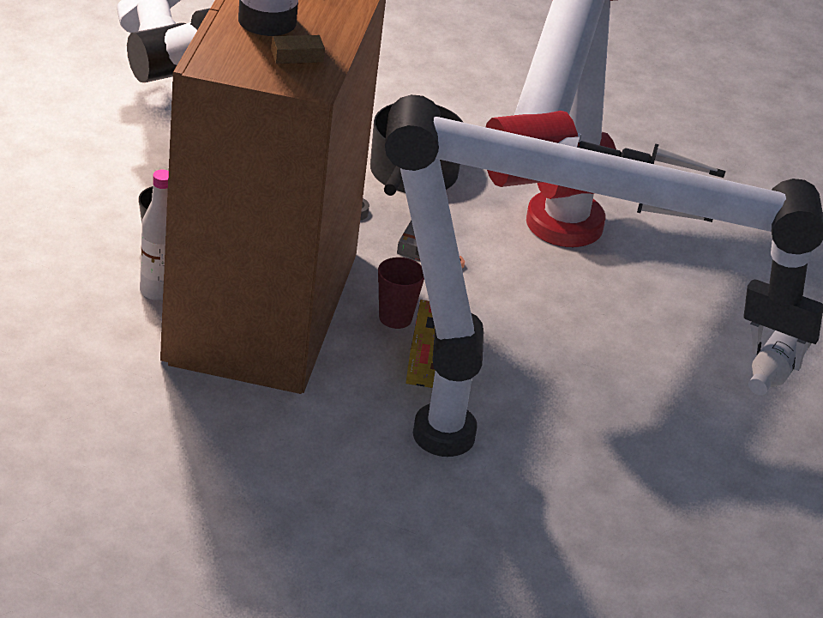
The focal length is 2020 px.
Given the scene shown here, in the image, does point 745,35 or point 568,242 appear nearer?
point 568,242

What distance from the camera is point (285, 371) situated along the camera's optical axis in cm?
317.9

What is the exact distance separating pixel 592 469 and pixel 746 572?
29.6 centimetres

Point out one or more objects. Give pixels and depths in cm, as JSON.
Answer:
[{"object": "cup", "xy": [399, 291], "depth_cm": 330.0}, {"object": "bottle", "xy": [154, 239], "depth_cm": 327.5}]

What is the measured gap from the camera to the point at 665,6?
14.261ft

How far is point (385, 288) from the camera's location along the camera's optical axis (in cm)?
330.9

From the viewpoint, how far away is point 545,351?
3356 millimetres

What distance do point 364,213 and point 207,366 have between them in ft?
1.718

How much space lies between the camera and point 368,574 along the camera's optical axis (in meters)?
2.903

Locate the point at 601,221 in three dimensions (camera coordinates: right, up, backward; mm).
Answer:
(340, 156, -3612)

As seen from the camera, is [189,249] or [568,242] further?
[568,242]

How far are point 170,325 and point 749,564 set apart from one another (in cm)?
96.6

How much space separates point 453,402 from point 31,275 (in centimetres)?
78.1

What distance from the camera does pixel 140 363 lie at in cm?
321.7

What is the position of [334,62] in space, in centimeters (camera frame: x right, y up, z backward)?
(-11.3, 36.3, -296.7)

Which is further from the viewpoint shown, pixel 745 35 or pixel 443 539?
pixel 745 35

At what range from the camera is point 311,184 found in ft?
9.707

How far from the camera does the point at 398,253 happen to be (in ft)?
11.567
